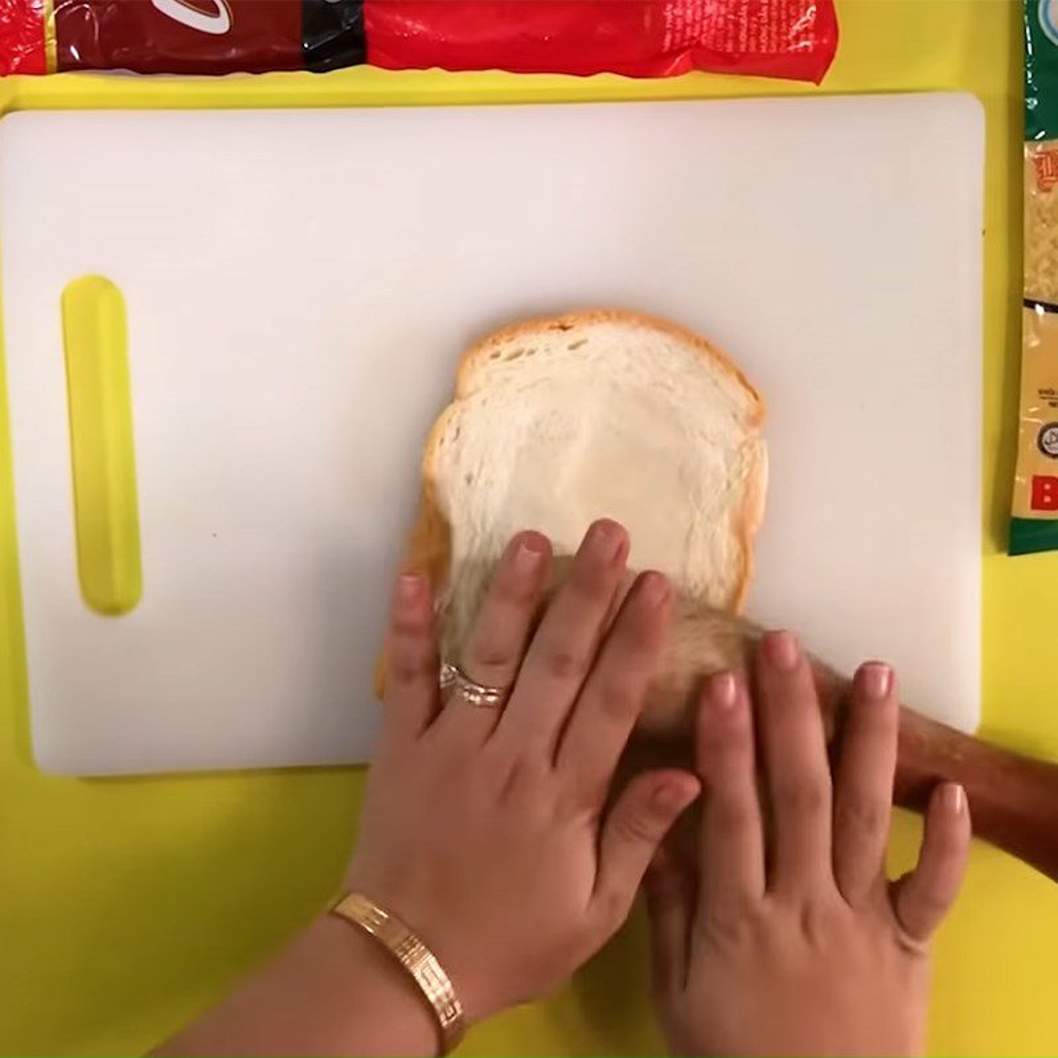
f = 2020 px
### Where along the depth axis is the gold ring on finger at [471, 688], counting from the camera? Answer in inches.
25.7

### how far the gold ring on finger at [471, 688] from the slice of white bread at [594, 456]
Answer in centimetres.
9.1

